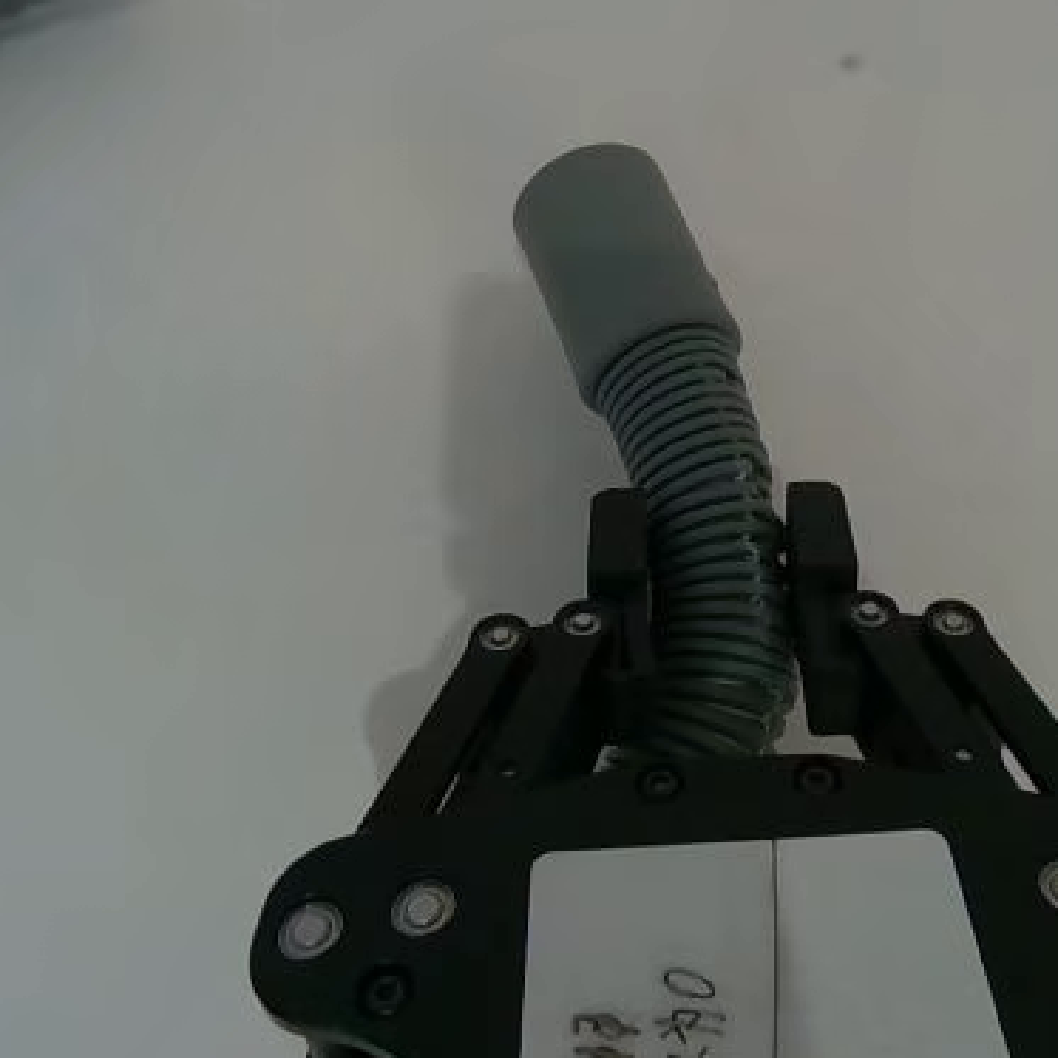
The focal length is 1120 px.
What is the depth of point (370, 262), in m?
0.20
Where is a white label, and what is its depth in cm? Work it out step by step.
Position in the image: (770, 977)
Endpoints: (529, 960), (982, 960)
Span in the image = 982 − 529 = 453 px
Real span ≈ 4.0 cm
Distance from the camera = focal length × real span ÷ span in the image = 1120 × 4.0 ÷ 453 = 9.9 cm
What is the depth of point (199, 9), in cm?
22.4
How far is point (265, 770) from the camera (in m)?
0.16
